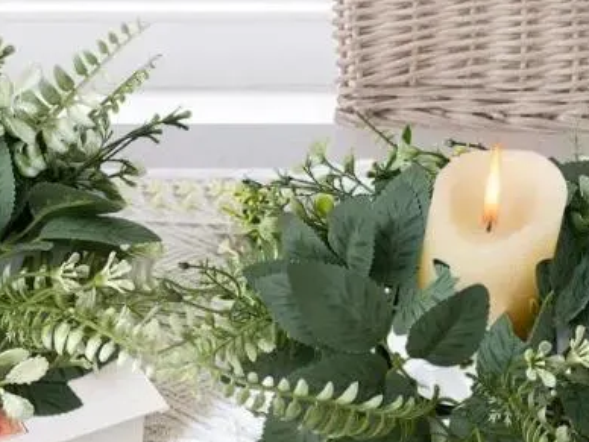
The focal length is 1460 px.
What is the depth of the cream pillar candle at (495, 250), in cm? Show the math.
Opposite edges: (532, 151), (490, 321)
True size ~ 7.4 cm
Apparent size = sqrt((532 - 490)**2 + (321 - 151)**2) = 175 px
Distance = focal length * true size / apparent size = 1460 * 7.4 / 175 = 61.7 cm
